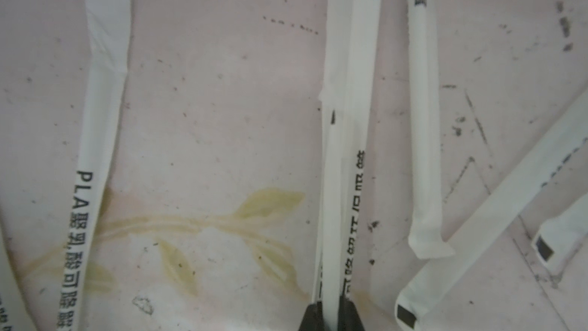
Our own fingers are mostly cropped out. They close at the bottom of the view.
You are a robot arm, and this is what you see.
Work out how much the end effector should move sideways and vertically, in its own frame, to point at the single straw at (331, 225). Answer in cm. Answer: Right 0.1 cm and up 2.8 cm
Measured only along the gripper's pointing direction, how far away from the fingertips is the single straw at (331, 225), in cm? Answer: 1.6 cm
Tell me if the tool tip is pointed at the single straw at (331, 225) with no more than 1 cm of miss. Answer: No
